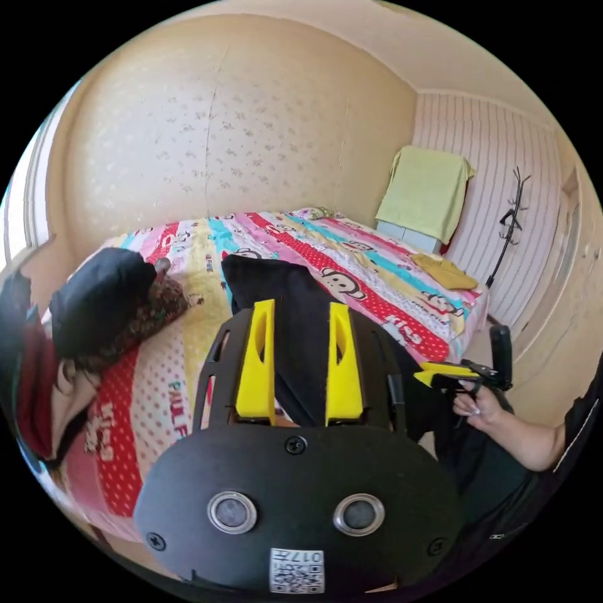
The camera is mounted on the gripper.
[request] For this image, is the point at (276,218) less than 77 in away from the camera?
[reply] Yep.
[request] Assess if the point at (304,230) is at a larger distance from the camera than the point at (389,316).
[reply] Yep.
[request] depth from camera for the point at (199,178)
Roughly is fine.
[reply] It's 42 in away.
